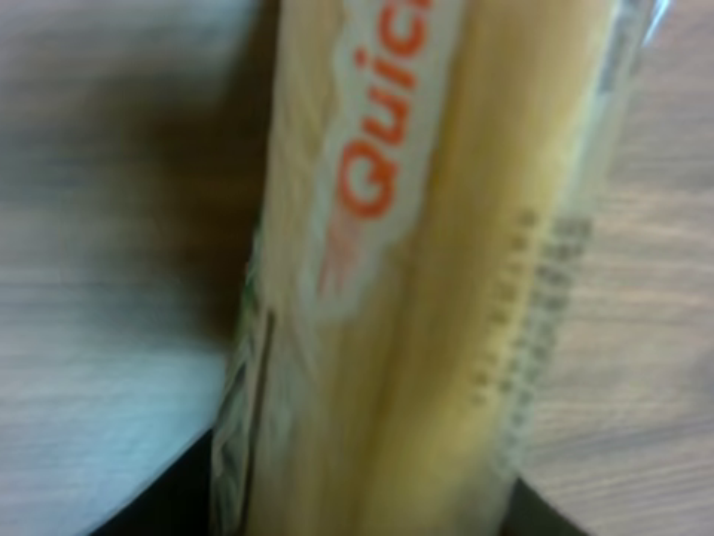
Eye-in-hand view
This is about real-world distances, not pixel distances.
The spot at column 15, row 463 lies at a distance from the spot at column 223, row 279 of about 6.5 centimeters.
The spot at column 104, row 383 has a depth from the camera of 10.6 centimeters.
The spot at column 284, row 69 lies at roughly 8.7 centimeters from the camera.
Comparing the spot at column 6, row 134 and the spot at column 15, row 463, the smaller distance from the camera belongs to the spot at column 6, row 134.
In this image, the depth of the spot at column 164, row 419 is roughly 11.2 centimeters.
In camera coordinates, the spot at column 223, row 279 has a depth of 10.5 centimeters.
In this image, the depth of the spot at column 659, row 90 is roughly 11.3 centimeters.
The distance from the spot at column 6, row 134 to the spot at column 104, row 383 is 5.5 centimeters.
